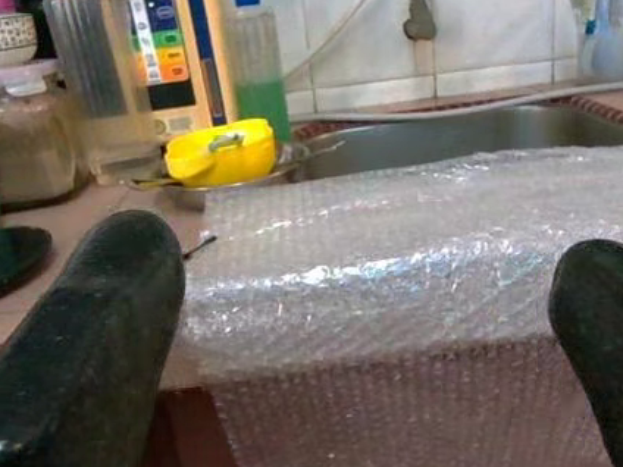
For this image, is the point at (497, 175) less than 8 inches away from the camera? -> no
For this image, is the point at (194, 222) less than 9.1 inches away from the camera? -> no
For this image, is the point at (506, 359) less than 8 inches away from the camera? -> no
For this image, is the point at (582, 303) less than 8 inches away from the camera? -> yes
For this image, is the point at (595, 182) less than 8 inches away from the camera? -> no
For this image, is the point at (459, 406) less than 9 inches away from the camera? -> no
